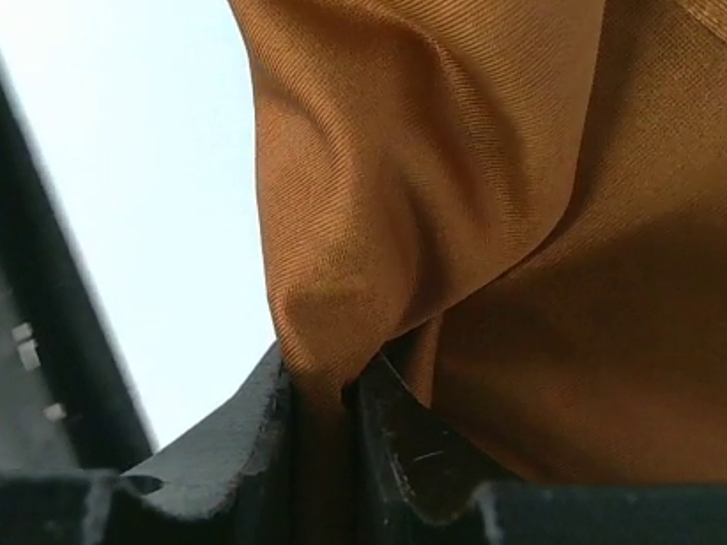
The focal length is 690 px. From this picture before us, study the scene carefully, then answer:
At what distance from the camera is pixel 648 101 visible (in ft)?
0.409

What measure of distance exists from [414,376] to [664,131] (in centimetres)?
6.5

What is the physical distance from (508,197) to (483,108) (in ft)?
0.054

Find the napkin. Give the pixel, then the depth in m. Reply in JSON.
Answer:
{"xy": [466, 165], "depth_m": 0.118}

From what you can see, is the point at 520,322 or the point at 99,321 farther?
the point at 99,321

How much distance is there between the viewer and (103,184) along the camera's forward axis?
20.3 cm

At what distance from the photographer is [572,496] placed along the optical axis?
0.111 feet

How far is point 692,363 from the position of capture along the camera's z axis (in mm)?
130

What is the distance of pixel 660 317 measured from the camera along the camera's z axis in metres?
0.131

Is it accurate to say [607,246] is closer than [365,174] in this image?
No

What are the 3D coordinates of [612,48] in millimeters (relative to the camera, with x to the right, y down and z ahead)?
(45, -41, 127)

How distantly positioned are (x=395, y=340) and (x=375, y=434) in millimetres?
45

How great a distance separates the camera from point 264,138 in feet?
0.397

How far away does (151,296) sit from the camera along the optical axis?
0.201 meters

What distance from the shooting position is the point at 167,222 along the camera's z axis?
192mm

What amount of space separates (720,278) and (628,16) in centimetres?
4.9

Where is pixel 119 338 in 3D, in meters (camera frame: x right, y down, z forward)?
(-0.076, 0.020, 0.212)
